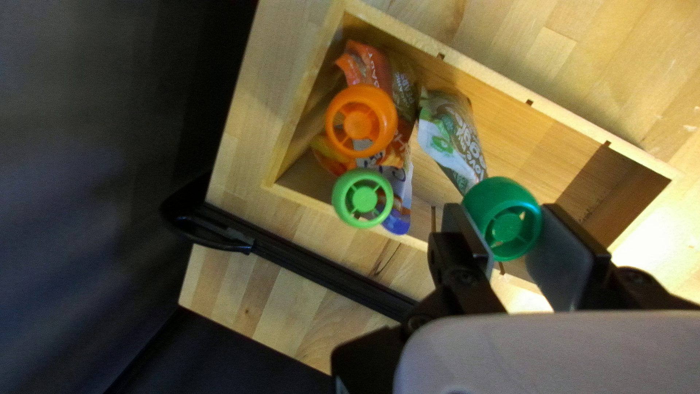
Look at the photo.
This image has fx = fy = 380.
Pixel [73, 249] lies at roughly 46 centimeters from the camera.
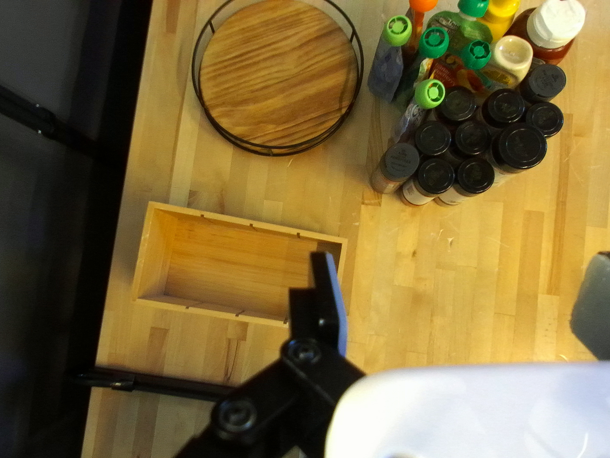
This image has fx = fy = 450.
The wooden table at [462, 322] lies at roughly 63 centimeters from the camera.
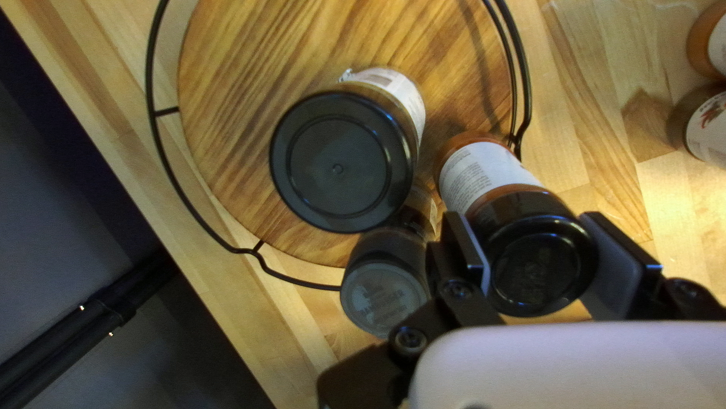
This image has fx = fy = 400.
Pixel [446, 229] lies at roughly 15 centimeters from the camera.
